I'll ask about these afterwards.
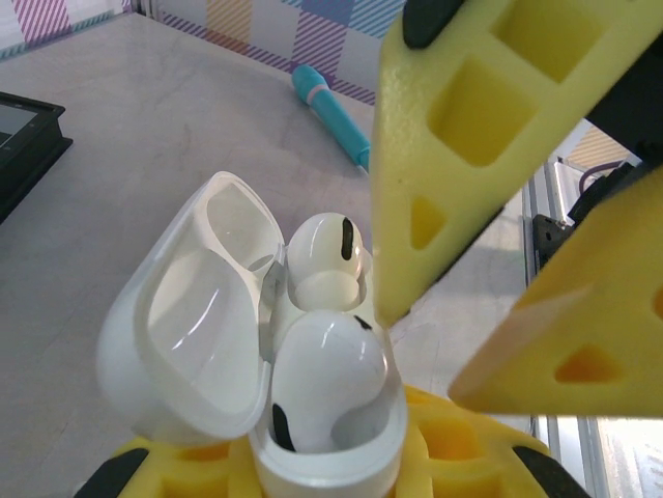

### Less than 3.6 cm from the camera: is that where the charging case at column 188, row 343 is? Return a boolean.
False

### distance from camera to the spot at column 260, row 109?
59 cm.

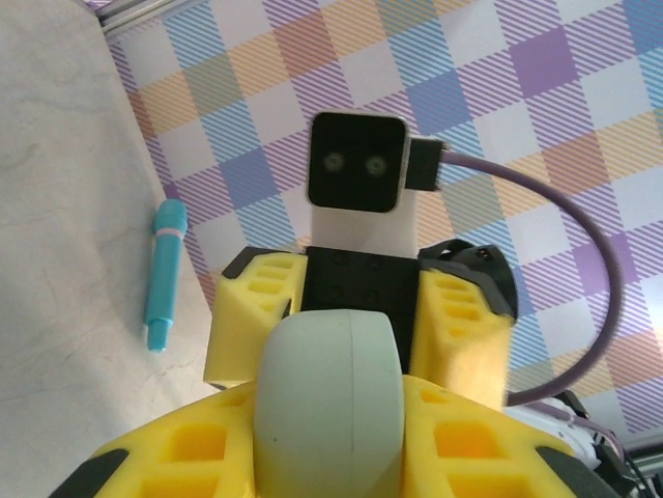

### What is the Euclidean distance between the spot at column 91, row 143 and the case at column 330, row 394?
57 cm.

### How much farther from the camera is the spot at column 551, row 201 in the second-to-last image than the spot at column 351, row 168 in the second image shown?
44 cm.

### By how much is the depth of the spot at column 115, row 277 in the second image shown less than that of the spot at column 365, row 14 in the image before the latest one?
19 cm.

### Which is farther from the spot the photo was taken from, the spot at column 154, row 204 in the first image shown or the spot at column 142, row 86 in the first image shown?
The spot at column 142, row 86 in the first image shown.

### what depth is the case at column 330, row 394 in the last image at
6 cm.

